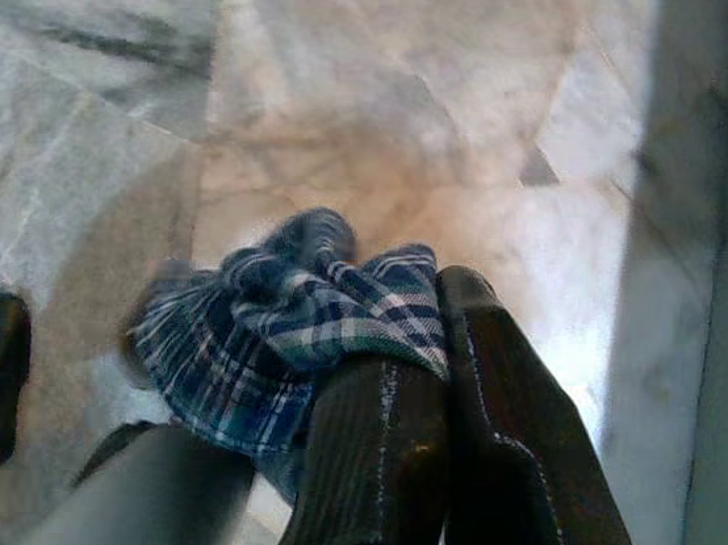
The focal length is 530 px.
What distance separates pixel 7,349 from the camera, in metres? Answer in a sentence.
In camera coordinates, pixel 7,349 has a depth of 0.572 m.
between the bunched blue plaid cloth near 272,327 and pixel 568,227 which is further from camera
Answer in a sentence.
Of the two, the bunched blue plaid cloth near 272,327 and pixel 568,227, the farther is pixel 568,227.
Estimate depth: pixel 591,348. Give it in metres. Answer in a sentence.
The camera is separated from pixel 591,348 by 0.739 m.
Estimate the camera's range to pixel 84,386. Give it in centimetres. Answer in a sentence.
From the lens, pixel 84,386 is about 60.8 cm away.
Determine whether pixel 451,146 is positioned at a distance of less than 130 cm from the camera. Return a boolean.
true
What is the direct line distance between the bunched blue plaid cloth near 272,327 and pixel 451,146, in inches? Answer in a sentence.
The 3D distance between the bunched blue plaid cloth near 272,327 and pixel 451,146 comes to 25.3 in.
